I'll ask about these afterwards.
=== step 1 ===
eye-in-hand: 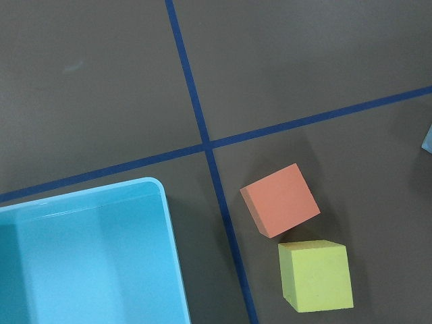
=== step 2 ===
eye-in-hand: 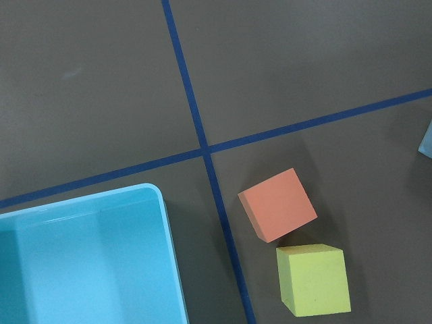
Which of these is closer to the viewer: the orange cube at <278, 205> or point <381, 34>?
the orange cube at <278, 205>

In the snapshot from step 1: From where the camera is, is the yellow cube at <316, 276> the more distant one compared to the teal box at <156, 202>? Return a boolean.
false

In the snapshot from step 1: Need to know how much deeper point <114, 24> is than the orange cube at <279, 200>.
74 millimetres

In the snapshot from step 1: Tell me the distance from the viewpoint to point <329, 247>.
336 millimetres

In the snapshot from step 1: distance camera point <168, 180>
394 millimetres

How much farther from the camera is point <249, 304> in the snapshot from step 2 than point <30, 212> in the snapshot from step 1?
60 millimetres

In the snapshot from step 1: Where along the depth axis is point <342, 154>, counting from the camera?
409 millimetres

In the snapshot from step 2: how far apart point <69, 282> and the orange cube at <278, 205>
264 millimetres

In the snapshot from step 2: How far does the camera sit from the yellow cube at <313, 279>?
334 millimetres

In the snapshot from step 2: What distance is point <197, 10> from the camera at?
427 millimetres

